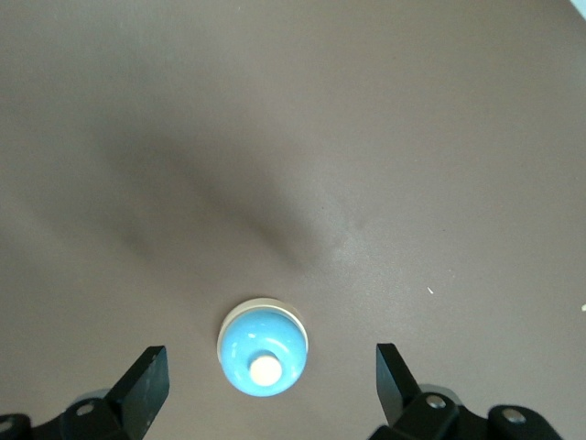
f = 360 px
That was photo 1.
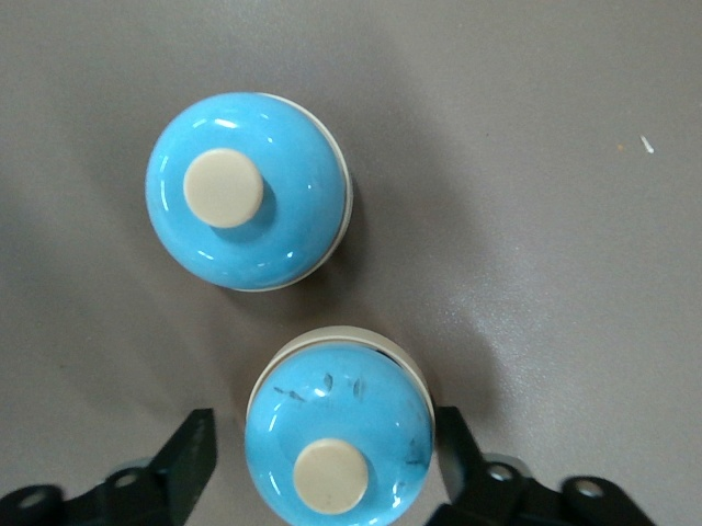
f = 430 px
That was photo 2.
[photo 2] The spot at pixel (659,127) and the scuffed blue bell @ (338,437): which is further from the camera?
the spot at pixel (659,127)
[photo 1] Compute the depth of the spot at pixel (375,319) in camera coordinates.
10.4 inches
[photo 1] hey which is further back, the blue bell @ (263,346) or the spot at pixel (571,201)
the spot at pixel (571,201)
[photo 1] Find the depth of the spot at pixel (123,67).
9.1 inches
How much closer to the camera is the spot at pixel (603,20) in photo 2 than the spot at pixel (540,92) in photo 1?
4.7 inches
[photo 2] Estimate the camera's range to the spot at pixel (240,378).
6.0 inches
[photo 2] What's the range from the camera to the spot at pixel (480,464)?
4.5 inches
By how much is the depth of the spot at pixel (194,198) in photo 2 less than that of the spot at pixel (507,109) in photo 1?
5.9 inches
